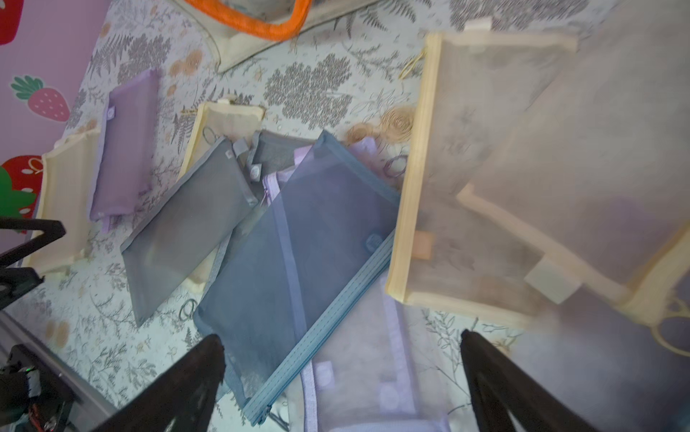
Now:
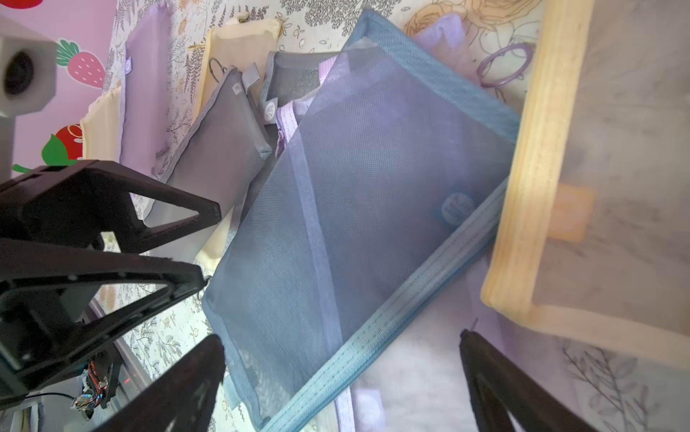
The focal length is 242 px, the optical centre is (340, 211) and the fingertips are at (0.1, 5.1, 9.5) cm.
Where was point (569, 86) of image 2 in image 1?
[418, 184]
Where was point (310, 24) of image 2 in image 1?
[286, 116]
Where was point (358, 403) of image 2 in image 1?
[317, 372]
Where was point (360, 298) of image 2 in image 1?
[317, 299]
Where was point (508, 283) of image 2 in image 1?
[395, 281]
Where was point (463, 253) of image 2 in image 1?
[376, 267]
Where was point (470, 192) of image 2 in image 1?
[381, 234]
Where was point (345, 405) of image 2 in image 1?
[308, 374]
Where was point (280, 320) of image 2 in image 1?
[261, 322]
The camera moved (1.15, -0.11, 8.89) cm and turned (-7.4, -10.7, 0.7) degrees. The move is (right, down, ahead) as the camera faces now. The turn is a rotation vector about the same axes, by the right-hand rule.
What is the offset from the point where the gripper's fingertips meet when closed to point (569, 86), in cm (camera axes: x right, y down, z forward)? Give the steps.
Match in image 1: (418, 184)
Lens distortion: small
Corrected for the turn = (418, 184) rotated by (7.4, 10.7, -0.7) degrees = (474, 147)
Parallax in x = 474 - 569 = -95 px
Pixels from centre = 474 - 340 = 134 px
Depth = (focal length * move right - pixels from centre * move ahead) / parallax = (242 * 1.15 - 134 * 8.89) / (-95) = (278.3 - 1191.26) / (-95) = -912.96 / (-95) = 9.6 cm
Right of the camera ~ 9.1 cm
Down from the camera ~ -4.6 cm
From the fingertips = (right, down, depth) - fingertips = (9.1, -4.6, 9.6) - (0.1, 5.1, 9.5) = (9.0, -9.7, 0.1) cm
Between the fingers? no
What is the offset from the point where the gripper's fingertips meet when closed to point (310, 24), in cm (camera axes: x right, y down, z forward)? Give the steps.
Match in image 1: (286, 116)
Lens distortion: small
Corrected for the turn = (286, 116) rotated by (7.4, 10.7, -0.7) degrees = (329, 81)
Parallax in y = 81 - 24 = 57 px
Pixels from centre = 81 - 211 = -130 px
Depth = (focal length * move down - pixels from centre * move ahead) / parallax = (242 * (-0.11) - (-130) * 8.89) / 57 = (-26.62 - (-1155.7)) / 57 = 1129.08 / 57 = 19.8 cm
Right of the camera ~ -2.5 cm
Down from the camera ~ -14.3 cm
From the fingertips = (right, down, depth) - fingertips = (-2.5, -14.3, 19.8) - (0.1, 5.1, 9.5) = (-2.6, -19.4, 10.3) cm
Between the fingers? no
